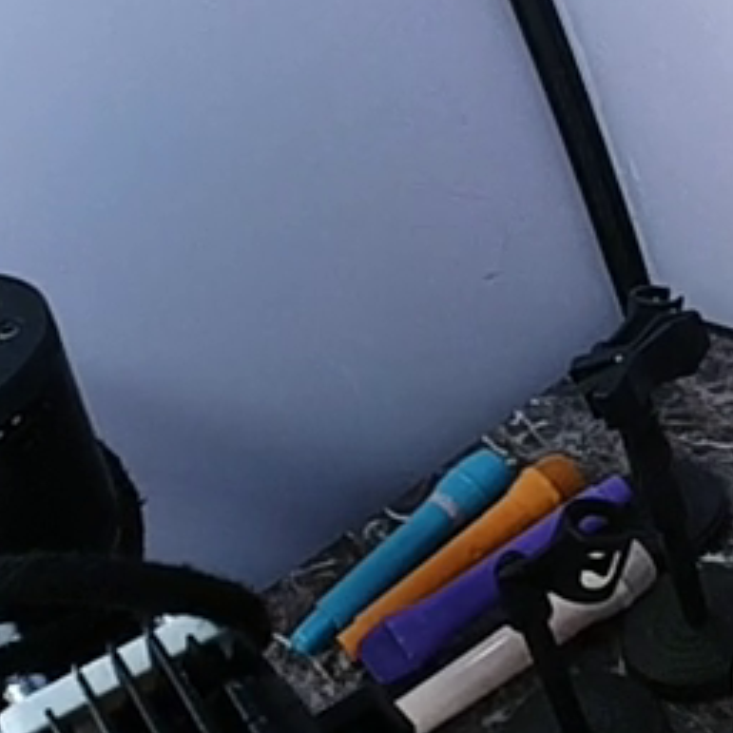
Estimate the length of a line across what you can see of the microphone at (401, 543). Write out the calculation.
Physical size ≈ 22.8 cm
Endpoints: (292, 637), (501, 460)
Size in pixels = sqrt((501 - 292)^2 + (637 - 460)^2) = 274 px
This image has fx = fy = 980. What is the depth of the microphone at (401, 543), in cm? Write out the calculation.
Depth = focal length * physical size / size in pixels = 980 * 22.8 / 274 = 81.5 cm
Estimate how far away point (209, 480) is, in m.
0.877
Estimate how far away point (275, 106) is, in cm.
82.6
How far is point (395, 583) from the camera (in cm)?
77.6
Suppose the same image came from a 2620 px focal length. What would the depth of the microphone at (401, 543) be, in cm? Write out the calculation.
Depth = focal length * physical size / size in pixels = 2620 * 22.8 / 274 = 218.0 cm
